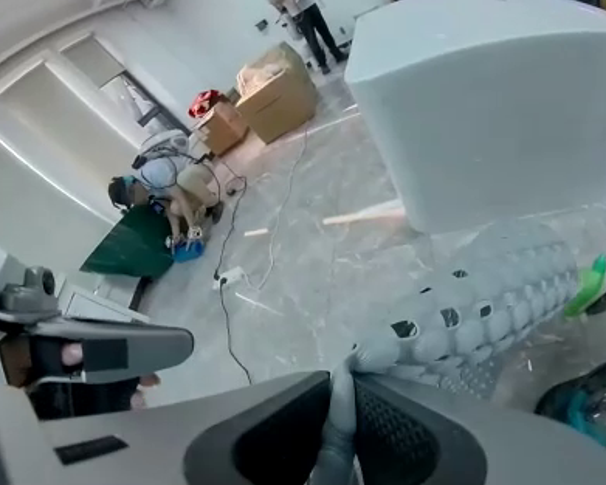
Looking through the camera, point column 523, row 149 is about 0.41 meters away.
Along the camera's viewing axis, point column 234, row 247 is 1.51 meters out.
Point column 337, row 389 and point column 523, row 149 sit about 0.67 meters from each other.
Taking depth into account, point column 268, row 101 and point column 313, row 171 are 0.98 meters apart.
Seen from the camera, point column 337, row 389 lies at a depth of 0.09 meters.
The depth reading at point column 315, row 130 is 1.79 meters.
